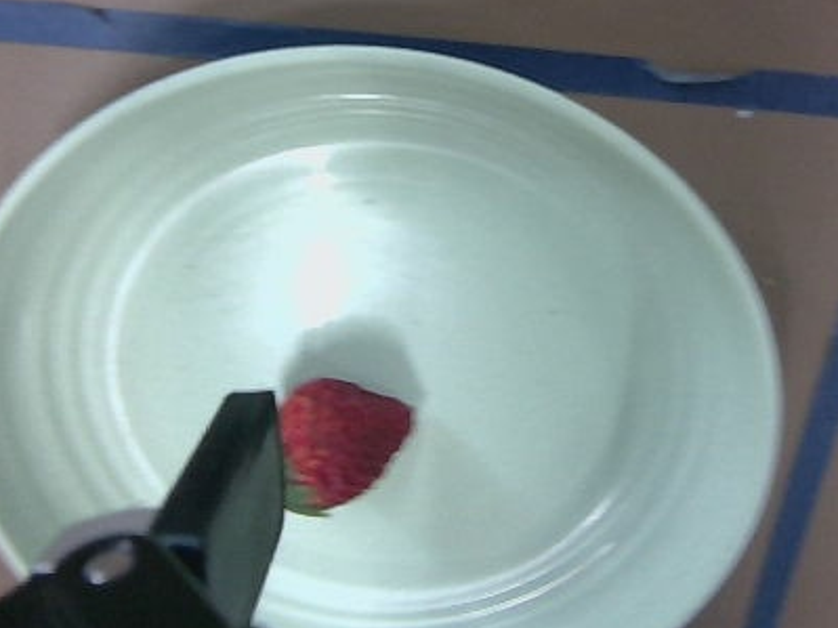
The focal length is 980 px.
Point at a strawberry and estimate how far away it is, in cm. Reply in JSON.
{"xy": [343, 429], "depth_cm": 24.0}
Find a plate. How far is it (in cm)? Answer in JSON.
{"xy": [408, 223], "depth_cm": 23.3}
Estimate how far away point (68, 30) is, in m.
0.220
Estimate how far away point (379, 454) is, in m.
0.245
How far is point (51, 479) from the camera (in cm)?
25.1
